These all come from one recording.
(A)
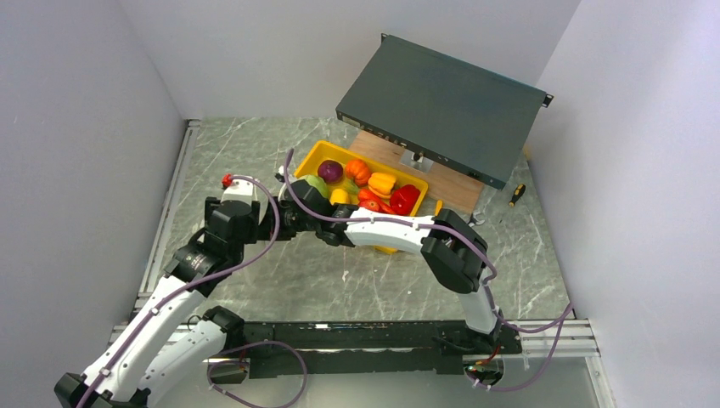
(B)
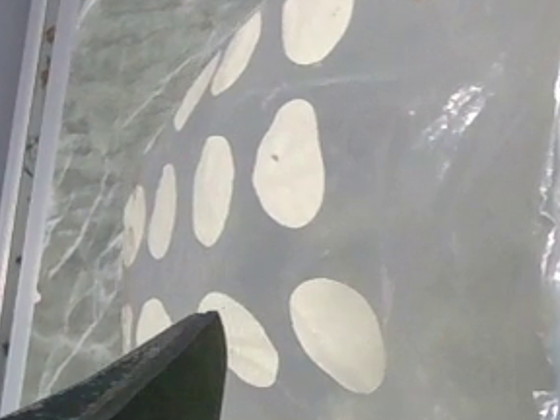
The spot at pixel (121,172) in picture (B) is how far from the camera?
about 40.9cm
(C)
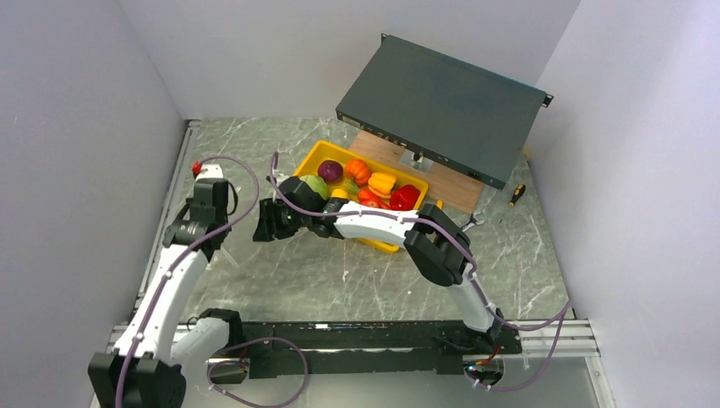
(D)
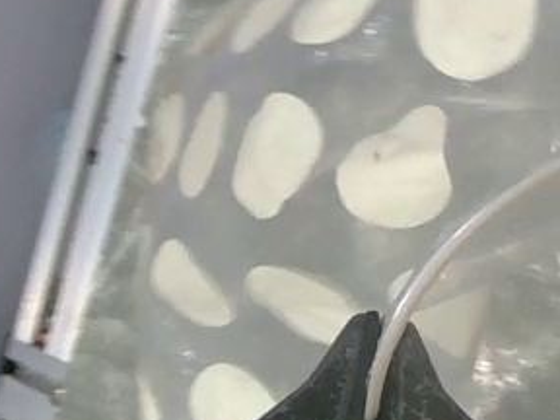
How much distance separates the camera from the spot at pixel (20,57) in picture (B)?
about 48.5cm
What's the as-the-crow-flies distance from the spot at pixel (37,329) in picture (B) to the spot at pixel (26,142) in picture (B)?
about 9.9cm
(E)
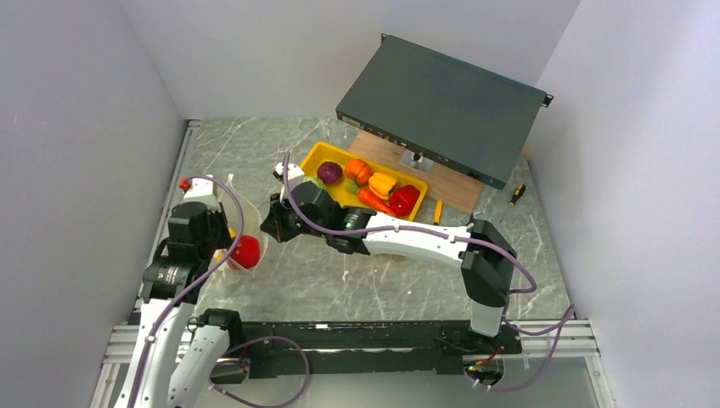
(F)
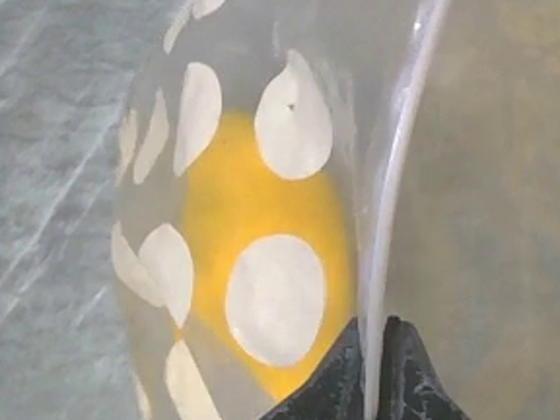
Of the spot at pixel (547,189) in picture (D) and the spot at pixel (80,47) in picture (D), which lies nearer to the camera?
the spot at pixel (547,189) in picture (D)
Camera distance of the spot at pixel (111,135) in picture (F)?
about 36.5cm
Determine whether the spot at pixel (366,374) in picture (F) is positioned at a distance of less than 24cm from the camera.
yes
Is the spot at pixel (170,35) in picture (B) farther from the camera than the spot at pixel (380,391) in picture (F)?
yes
